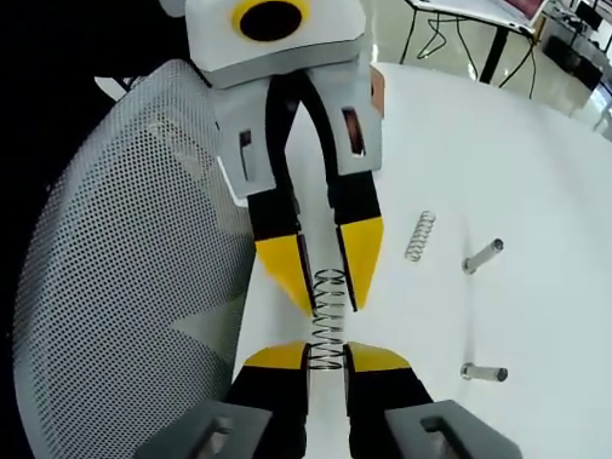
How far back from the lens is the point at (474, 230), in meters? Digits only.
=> 0.243
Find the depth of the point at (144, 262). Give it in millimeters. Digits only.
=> 180
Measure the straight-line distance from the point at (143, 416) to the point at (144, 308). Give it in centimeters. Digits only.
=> 10.3
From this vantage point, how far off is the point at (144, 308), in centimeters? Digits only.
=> 17.7
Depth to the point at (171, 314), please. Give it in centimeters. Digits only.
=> 19.7
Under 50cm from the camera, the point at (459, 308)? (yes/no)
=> Yes.
